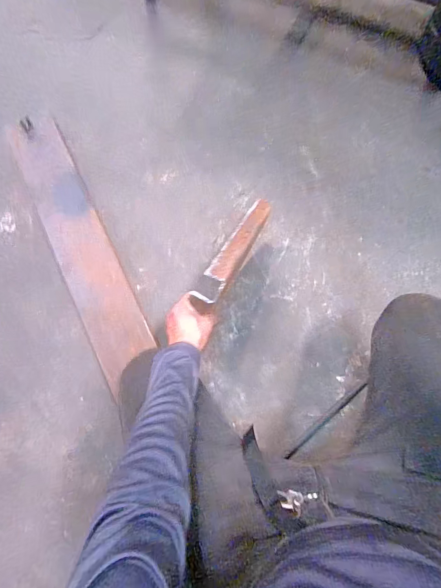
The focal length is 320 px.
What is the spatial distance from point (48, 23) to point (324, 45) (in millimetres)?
867

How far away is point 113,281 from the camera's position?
2.399ft

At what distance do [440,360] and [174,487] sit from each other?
0.410m

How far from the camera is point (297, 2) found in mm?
1009

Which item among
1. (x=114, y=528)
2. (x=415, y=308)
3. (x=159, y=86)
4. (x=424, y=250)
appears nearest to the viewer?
(x=114, y=528)

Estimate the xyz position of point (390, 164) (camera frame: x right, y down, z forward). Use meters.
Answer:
(0.481, -0.367, 0.917)

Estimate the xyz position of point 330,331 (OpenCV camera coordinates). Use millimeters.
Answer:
(263, 89, 774)

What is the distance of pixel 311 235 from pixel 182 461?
2.121 feet

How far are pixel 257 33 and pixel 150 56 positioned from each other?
1.130 ft

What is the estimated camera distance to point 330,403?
2.392 feet

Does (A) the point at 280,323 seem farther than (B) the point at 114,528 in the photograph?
Yes

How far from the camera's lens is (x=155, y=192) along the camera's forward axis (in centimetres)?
86.9

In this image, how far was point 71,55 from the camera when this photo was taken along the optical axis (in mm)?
1003

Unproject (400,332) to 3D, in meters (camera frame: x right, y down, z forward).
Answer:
(0.287, 0.061, 0.517)

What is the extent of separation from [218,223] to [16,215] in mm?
524

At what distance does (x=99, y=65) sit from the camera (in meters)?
1.011

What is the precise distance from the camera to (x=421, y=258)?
2.708 ft

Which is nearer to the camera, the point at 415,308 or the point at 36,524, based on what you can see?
the point at 415,308

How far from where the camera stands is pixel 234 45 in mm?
1017

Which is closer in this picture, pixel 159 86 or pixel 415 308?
pixel 415 308

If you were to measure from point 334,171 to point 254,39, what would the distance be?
1.668 ft

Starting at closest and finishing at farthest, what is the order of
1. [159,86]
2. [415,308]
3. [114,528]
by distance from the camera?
[114,528] → [415,308] → [159,86]

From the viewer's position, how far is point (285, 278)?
2.678 feet
